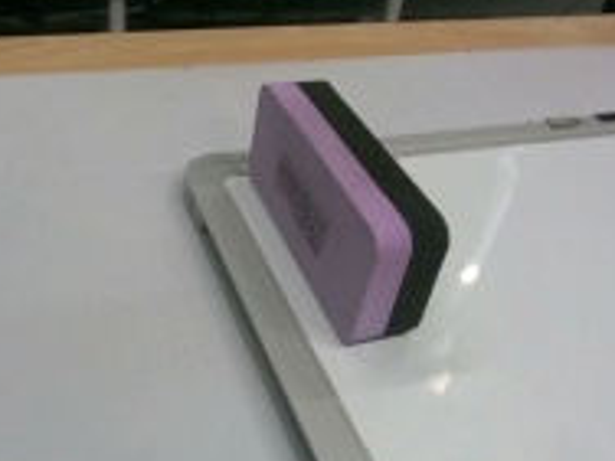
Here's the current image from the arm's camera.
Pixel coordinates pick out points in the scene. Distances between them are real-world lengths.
the point at (263, 289) / the point at (119, 80) distance: 19.4 cm
d(the point at (564, 390), the point at (472, 446)): 4.6 cm
point-to-point distance the point at (233, 125)–the point at (492, 4): 236.5 cm
the point at (233, 125) z-depth: 37.7 cm
lens-to-point at (472, 446) distance: 23.3 cm
depth order the point at (597, 168) vs the point at (492, 4) - farther: the point at (492, 4)
farther from lens, the point at (119, 80) or the point at (263, 289): the point at (119, 80)
